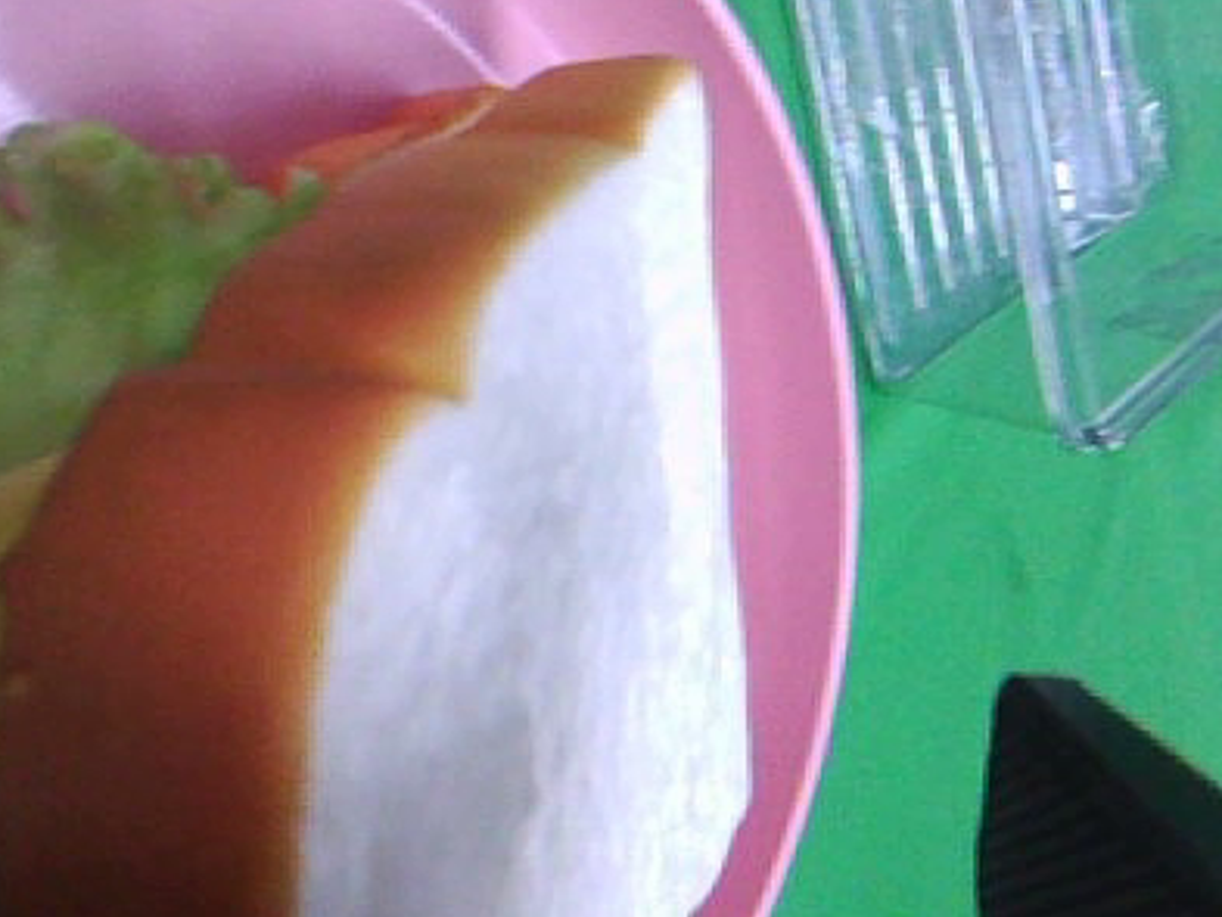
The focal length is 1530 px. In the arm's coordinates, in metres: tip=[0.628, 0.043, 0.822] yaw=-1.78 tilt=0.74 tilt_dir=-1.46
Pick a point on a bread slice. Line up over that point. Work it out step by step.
Bread slice: at (237, 589)
Where the gripper would land: (72, 558)
Error right in the image ~ -0.043 m, after correcting for the viewing angle (in raw pixels, the point is right of the landing spot)
Error up in the image ~ 0.030 m, after correcting for the viewing angle (in raw pixels, the point is below the landing spot)
Image right, in the arm's axes = (cos(yaw), sin(yaw)) = (cos(-1.78), sin(-1.78)) = (-0.208, -0.978)
Image up, in the arm's axes = (-sin(yaw), cos(yaw)) = (0.978, -0.208)
Move = error right * image right + error up * image up = -0.043 * (-0.208, -0.978) + 0.030 * (0.978, -0.208) = (0.038, 0.036) m
Goal = tip + move = (0.628, 0.043) + (0.038, 0.036) = (0.666, 0.079) m
Distance to move = sqrt(0.038**2 + 0.036**2) = 0.052 m
Lined up before moving (within 0.02 m)? 0.052 >= 0.02, so no
